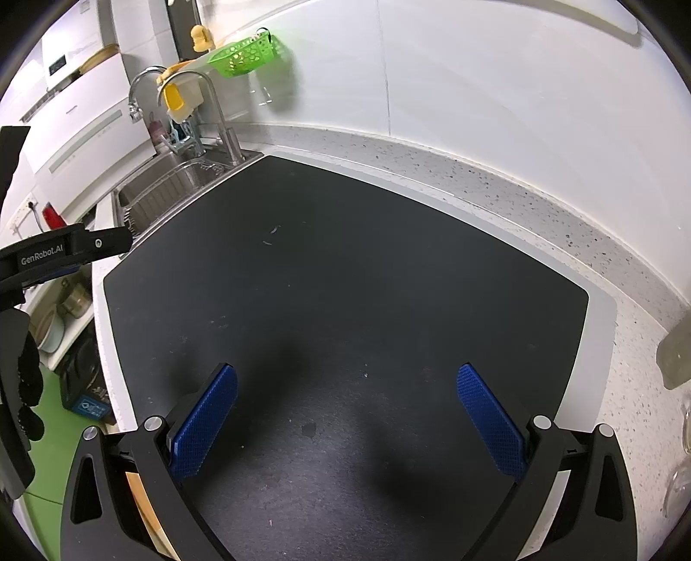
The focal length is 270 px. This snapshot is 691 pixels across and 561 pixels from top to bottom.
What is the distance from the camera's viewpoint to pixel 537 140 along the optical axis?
0.702 feet

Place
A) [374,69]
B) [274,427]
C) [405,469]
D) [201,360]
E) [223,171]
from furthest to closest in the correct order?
1. [223,171]
2. [374,69]
3. [201,360]
4. [274,427]
5. [405,469]

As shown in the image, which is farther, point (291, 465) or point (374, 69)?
point (374, 69)

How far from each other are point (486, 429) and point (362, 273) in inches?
8.65

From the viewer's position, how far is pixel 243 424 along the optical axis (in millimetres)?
199

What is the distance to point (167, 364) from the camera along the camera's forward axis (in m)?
0.240

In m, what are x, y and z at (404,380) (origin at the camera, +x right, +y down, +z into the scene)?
(0.048, 0.073, 0.209)

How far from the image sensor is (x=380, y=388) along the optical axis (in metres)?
0.208

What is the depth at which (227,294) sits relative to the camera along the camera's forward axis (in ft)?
0.954

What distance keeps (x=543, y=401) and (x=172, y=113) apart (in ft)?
2.668

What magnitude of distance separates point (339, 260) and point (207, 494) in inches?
11.01

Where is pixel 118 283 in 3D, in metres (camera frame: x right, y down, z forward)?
(-0.407, -0.016, 0.344)

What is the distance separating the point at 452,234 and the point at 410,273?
3.35 inches

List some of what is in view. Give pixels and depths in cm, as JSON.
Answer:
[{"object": "tiny white fleck", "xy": [366, 376], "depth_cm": 21.6}]

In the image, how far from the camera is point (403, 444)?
17.8cm

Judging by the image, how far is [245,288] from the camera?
29.2cm

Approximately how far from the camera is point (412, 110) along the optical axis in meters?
0.306

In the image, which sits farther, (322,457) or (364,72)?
(364,72)
